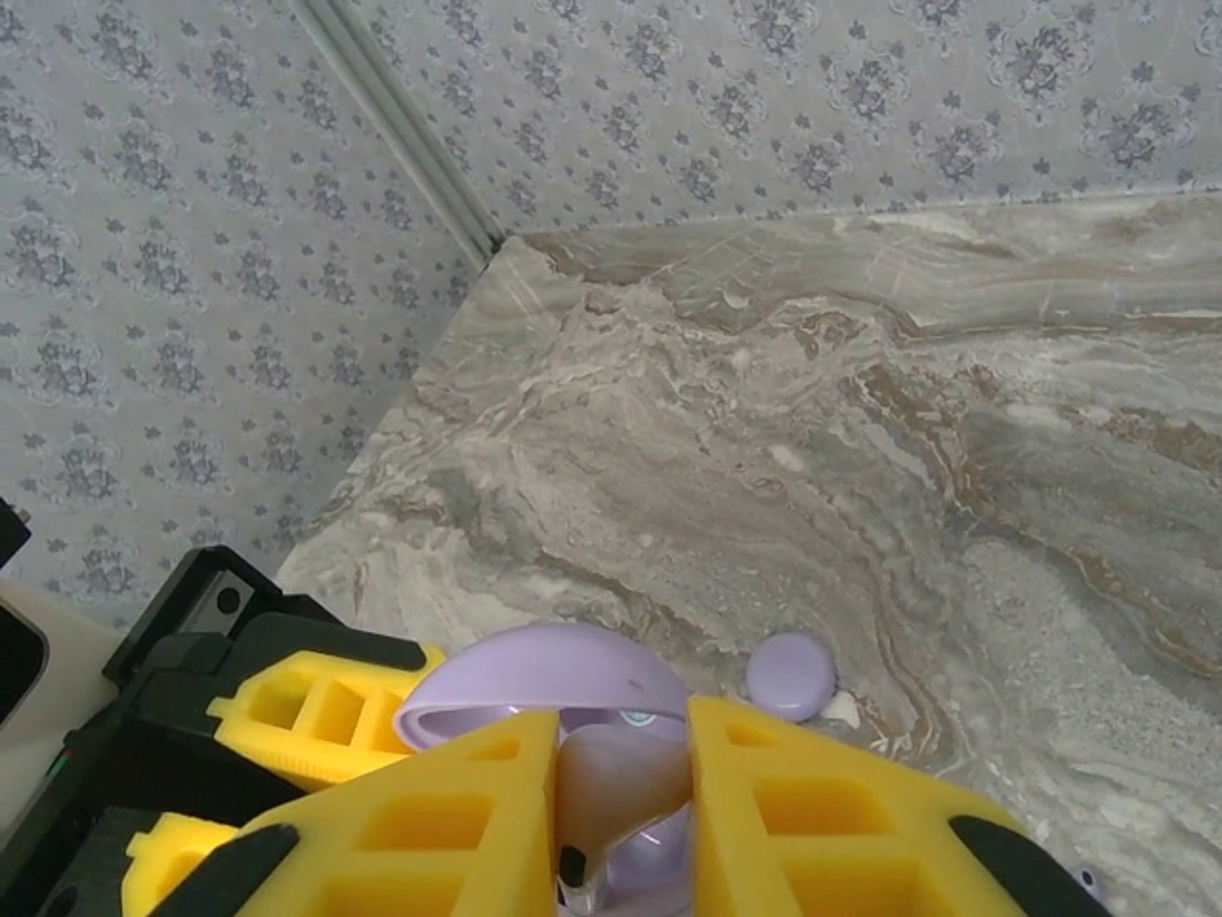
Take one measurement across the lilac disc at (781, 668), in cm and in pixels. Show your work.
Physical size ≈ 4.9 cm
Endpoints: (752, 654), (834, 695)
Size in pixels = √((834 - 752)² + (695 - 654)²) = 92 px
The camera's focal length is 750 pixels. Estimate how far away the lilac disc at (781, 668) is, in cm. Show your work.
Depth = focal length × physical size / size in pixels = 750 × 4.9 / 92 = 39.9 cm
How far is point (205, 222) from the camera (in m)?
0.670
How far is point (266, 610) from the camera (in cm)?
17.9
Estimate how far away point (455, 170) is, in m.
0.856
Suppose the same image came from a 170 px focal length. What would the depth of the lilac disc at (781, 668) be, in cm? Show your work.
Depth = focal length × physical size / size in pixels = 170 × 4.9 / 92 = 9.1 cm
